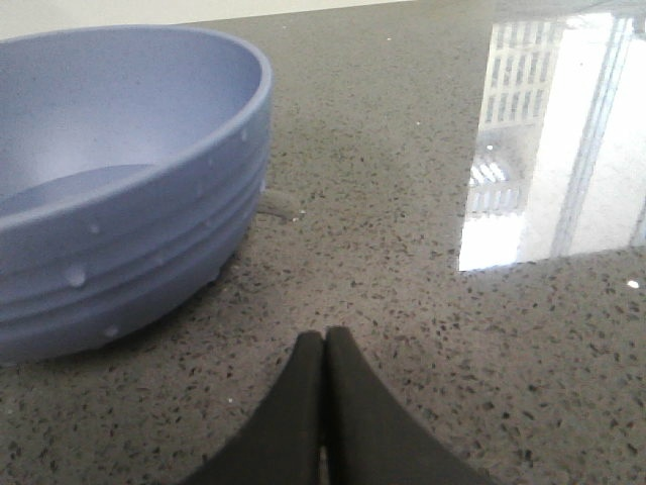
### Where in the image do you see the lighter blue ribbed bowl, and how far from the camera (in cm)?
x=112, y=193, 11 cm

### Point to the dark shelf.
dark shelf not visible

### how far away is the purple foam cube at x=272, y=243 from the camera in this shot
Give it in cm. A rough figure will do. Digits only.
not visible

